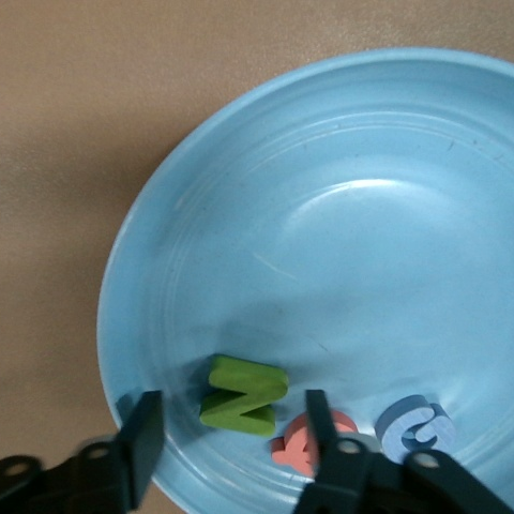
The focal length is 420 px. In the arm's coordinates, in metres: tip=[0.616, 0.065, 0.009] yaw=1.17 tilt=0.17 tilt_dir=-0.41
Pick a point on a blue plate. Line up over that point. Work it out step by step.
Blue plate: pixel (376, 229)
Going straight down, the gripper lands at: (233, 406)
Gap right in the picture ~ 0.055 m
Gap up in the picture ~ 0.070 m
Picture right, in the arm's axes = (cos(yaw), sin(yaw)) = (cos(1.17), sin(1.17)) = (0.390, 0.921)
Picture up, in the arm's axes = (-sin(yaw), cos(yaw)) = (-0.921, 0.390)
Move = gap right * picture right + gap up * picture up = 0.055 * (0.390, 0.921) + 0.070 * (-0.921, 0.390) = (-0.043, 0.078) m
Goal = tip + move = (0.616, 0.065) + (-0.043, 0.078) = (0.573, 0.143) m
Length of the move = sqrt((-0.043)**2 + 0.078**2) = 0.089 m
Lined up before the move (within 0.02 m)? 0.089 >= 0.02, so no
